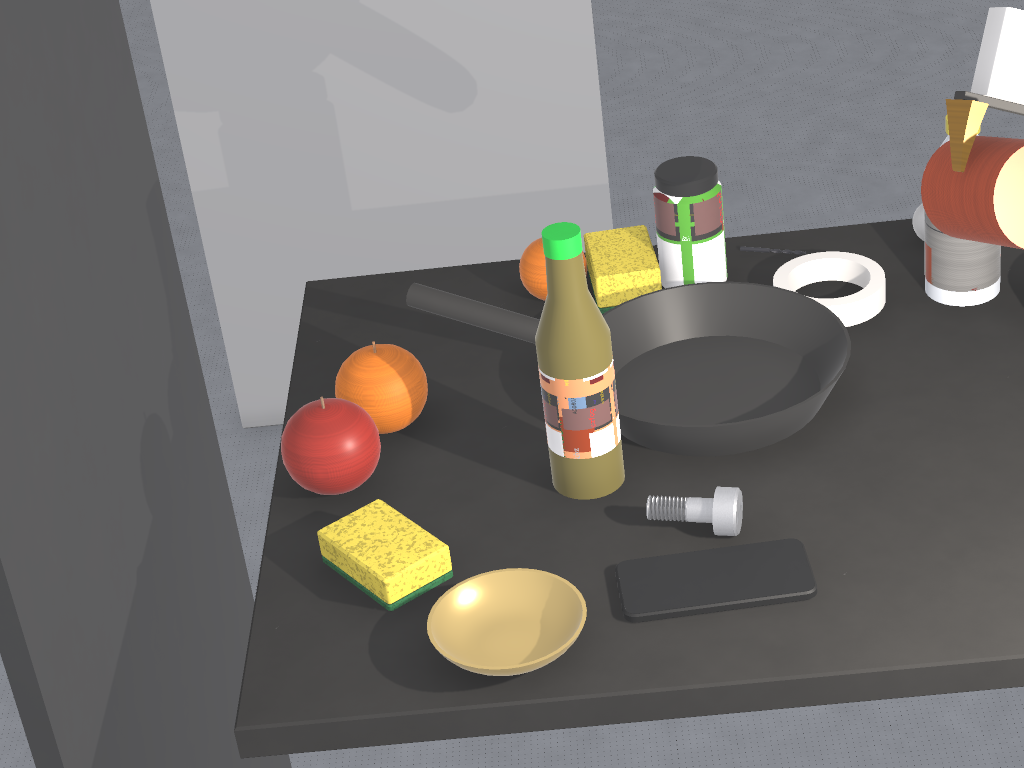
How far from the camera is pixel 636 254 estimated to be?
1920 millimetres

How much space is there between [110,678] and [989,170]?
0.79m

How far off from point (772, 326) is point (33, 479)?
2.271ft

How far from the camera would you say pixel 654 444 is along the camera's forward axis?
5.565ft

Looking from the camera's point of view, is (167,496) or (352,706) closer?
(352,706)

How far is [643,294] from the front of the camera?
74.92 inches

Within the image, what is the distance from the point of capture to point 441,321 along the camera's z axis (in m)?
1.93

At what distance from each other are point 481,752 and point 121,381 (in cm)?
113.8

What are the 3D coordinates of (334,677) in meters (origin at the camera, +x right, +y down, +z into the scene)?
(-0.131, 0.216, 1.500)

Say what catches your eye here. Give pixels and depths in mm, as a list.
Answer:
- bottle [577, 375]: 1595 mm

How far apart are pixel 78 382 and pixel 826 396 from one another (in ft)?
2.01

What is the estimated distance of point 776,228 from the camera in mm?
3902

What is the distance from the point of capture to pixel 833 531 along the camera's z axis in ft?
5.19

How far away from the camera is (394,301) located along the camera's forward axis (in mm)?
1977

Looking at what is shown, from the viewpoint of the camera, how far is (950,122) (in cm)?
138.5

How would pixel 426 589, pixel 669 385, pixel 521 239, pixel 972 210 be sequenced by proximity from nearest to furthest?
pixel 972 210
pixel 426 589
pixel 669 385
pixel 521 239

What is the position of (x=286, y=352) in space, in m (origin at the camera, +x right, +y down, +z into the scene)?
(-0.379, -0.053, 3.418)

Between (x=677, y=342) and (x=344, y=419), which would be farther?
(x=677, y=342)
